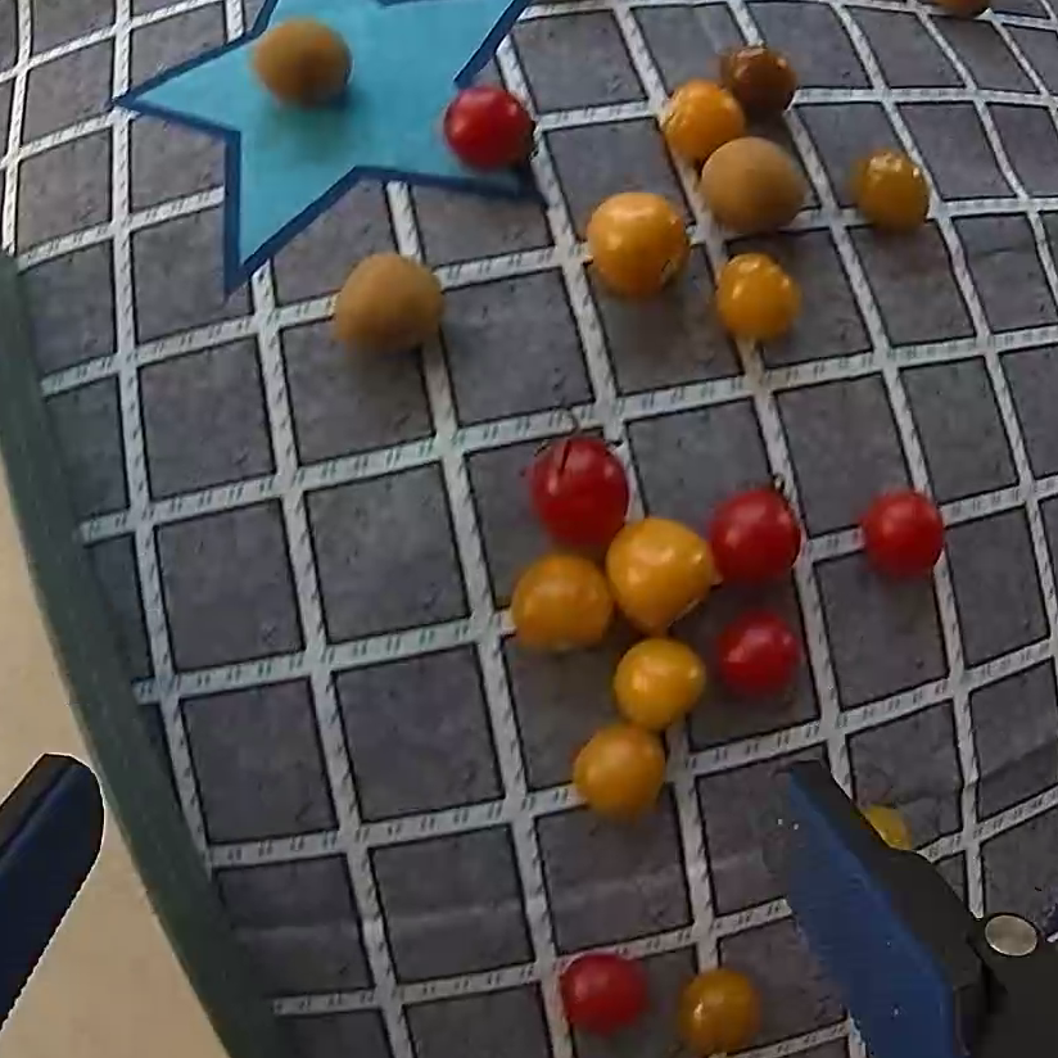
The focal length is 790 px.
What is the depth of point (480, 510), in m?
0.185
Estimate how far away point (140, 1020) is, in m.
0.173
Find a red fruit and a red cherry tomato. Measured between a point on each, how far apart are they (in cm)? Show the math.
Red fruit: at (600, 988), depth ≈ 15.7 cm
Red cherry tomato: at (579, 478), depth ≈ 16.8 cm
Offset across the image ≈ 11.6 cm
Depth offset = 16.8 - 15.7 = 1.1 cm
Straight-line distance = sqrt(offset across the image^2 + depth offset^2) = sqrt(11.6^2 + 1.1^2) = 11.7 cm
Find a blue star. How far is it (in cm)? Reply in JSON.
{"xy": [415, 49], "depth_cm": 20.5}
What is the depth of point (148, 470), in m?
0.194
